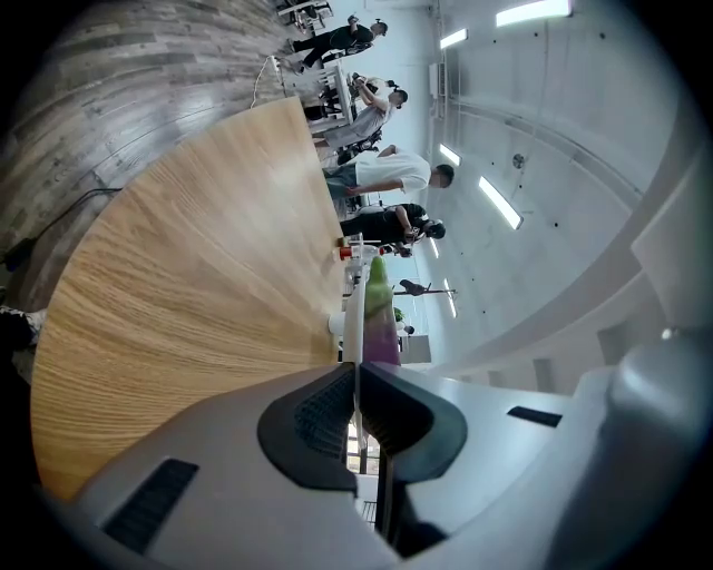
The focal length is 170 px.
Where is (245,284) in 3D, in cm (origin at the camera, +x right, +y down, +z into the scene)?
(-19.4, 0.0, 26.2)

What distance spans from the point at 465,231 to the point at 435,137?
3.212 metres

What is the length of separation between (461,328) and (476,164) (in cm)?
526.8

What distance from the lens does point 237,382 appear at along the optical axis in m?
0.217

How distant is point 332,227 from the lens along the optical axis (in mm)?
806

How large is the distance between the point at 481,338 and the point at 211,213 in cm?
591.5

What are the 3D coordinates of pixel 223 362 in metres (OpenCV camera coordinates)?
(-0.199, 0.116, 0.198)

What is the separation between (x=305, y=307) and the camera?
0.487m

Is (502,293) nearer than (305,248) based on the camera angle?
No

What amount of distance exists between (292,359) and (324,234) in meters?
0.502

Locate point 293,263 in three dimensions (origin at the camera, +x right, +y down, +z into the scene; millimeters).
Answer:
(-168, -56, 429)

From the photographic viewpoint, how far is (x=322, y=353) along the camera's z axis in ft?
1.888

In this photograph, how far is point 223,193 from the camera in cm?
20.4

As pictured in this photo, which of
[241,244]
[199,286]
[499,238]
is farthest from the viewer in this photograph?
[499,238]

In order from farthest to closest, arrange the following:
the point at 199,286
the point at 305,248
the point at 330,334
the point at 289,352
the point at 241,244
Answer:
the point at 330,334 → the point at 305,248 → the point at 289,352 → the point at 241,244 → the point at 199,286

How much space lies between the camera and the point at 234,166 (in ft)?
0.717

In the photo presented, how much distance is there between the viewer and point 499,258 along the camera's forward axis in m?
3.306

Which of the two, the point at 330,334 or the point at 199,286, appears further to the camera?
the point at 330,334

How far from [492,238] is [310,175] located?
4683 mm

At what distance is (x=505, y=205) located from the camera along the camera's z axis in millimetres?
1952

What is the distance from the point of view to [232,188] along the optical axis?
22.1 centimetres

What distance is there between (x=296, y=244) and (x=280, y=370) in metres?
0.327

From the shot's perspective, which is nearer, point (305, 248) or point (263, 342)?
point (263, 342)
